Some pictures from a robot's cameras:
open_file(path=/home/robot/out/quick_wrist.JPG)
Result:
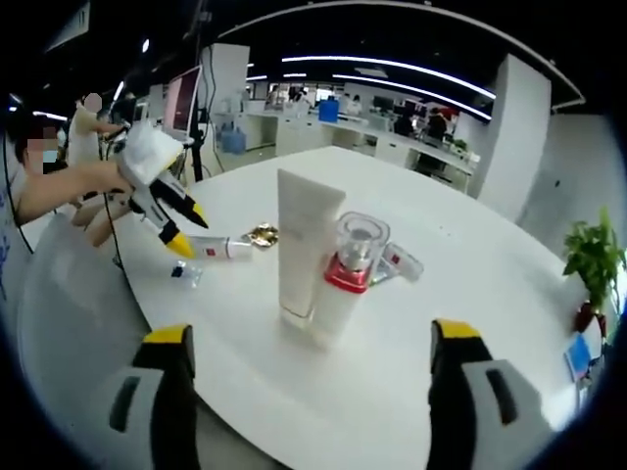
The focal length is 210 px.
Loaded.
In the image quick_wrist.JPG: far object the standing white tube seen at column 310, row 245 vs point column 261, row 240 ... point column 261, row 240
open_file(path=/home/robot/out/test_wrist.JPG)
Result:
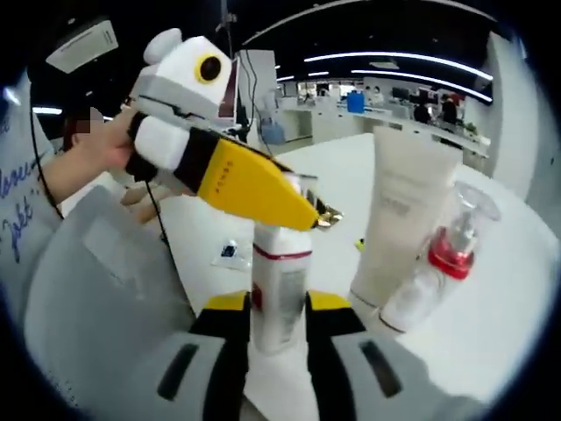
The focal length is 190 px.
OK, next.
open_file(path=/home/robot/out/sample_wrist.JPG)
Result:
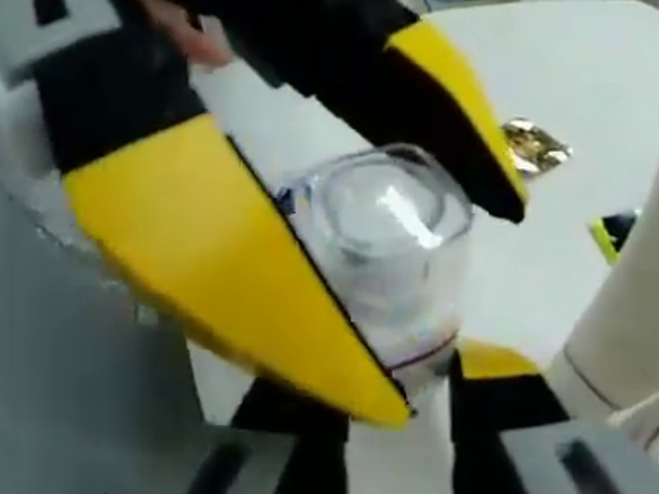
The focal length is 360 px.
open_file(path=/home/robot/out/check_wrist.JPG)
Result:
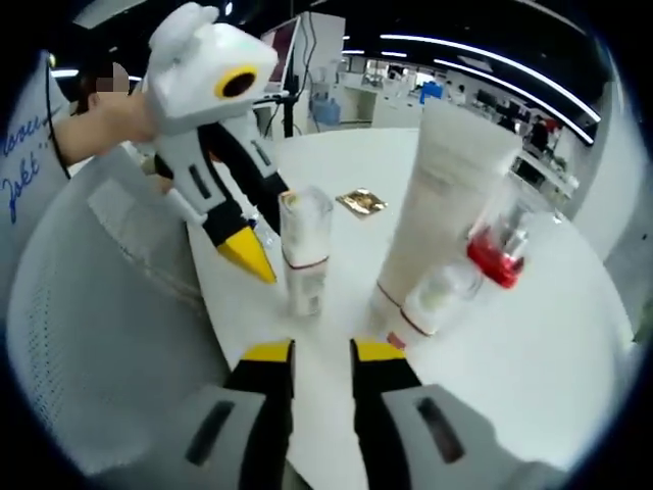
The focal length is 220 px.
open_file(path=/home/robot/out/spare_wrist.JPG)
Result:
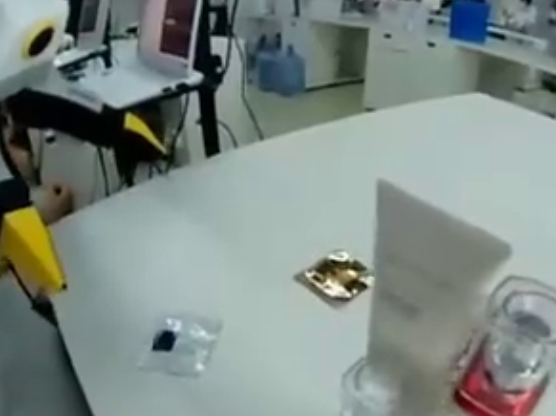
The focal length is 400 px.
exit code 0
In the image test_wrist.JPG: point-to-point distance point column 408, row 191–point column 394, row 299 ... 68 millimeters
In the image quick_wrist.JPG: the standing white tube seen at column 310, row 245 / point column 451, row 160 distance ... 2660 millimeters
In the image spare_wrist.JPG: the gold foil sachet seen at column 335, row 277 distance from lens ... 387 millimeters
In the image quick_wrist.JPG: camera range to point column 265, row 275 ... 309 millimeters
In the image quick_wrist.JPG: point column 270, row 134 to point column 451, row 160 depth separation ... 1717 millimeters
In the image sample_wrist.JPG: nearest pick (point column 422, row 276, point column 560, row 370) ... point column 422, row 276
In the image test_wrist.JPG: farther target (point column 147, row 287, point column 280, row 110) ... point column 280, row 110
